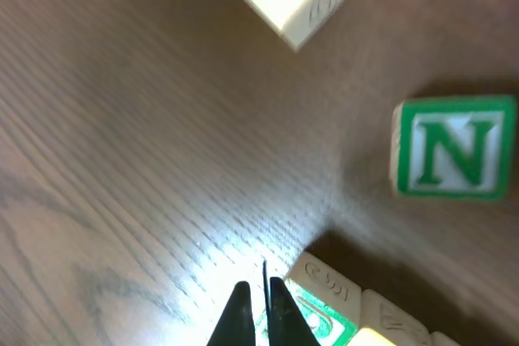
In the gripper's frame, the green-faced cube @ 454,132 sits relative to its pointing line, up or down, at 0.04 m up.
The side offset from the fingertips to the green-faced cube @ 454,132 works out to 0.06 m right.
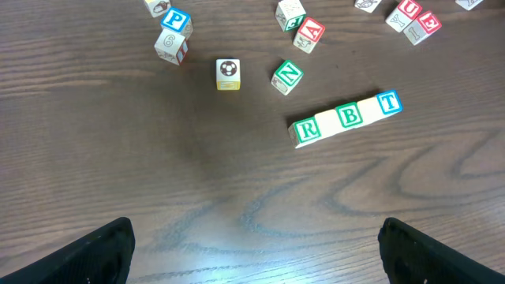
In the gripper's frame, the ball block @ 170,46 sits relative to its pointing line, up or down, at 0.04 m up.
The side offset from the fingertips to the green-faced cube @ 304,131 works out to 0.06 m right.
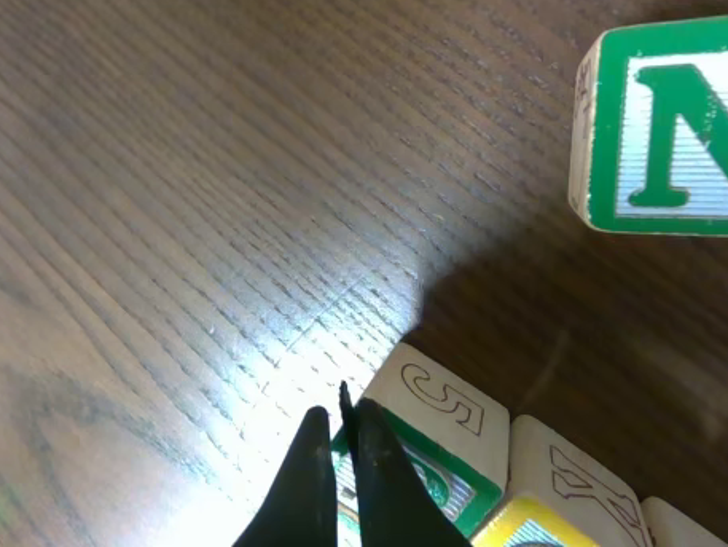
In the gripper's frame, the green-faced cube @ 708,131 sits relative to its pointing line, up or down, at 0.06 m up.
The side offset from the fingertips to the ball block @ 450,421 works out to 0.02 m right.
